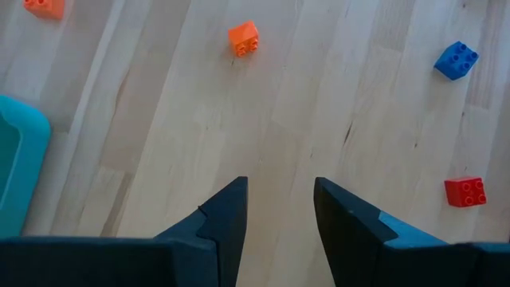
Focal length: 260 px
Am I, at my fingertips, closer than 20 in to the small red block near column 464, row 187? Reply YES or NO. YES
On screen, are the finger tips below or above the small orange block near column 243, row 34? below
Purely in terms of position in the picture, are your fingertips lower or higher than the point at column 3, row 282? higher
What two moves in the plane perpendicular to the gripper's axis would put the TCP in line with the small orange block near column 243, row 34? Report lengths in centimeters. 2.8 cm to the left, then 7.6 cm up
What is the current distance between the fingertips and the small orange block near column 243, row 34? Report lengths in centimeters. 25.5 cm
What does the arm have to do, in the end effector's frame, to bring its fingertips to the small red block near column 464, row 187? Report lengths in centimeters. 24.0 cm to the right, then 9.7 cm down, then 17.7 cm forward
